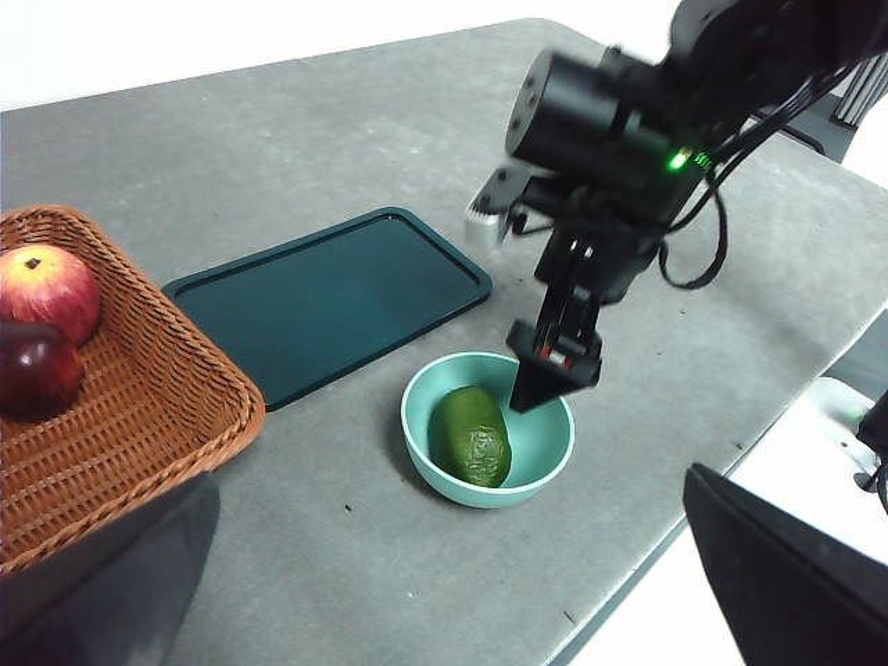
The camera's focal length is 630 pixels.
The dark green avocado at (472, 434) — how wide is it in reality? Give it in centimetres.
4.8
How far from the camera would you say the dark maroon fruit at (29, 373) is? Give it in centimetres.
39.5
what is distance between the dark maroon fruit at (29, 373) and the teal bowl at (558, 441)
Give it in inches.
13.6
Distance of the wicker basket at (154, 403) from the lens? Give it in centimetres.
45.0
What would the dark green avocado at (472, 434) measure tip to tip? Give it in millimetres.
74
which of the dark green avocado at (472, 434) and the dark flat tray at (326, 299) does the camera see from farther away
dark flat tray
